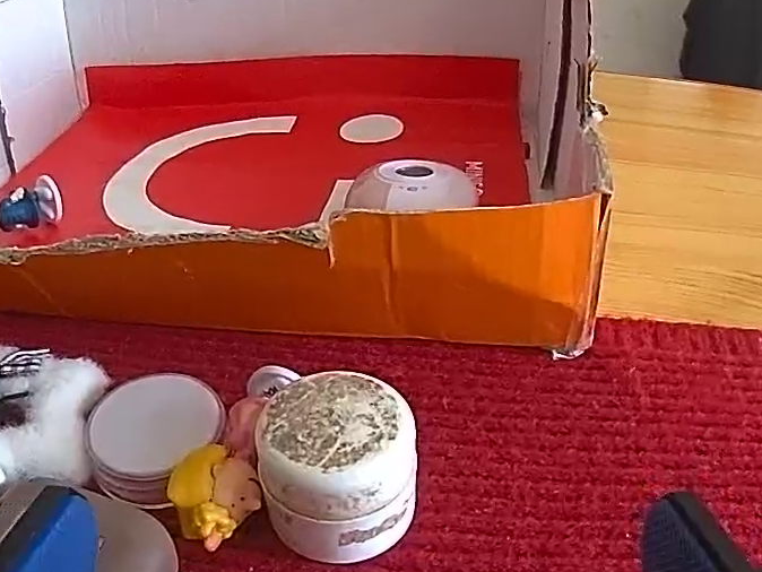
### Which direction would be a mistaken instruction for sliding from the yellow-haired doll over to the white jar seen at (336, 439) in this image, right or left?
left

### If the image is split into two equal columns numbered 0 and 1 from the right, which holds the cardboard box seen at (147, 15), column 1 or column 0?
column 1

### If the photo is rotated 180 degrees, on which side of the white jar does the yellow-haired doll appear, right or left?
right

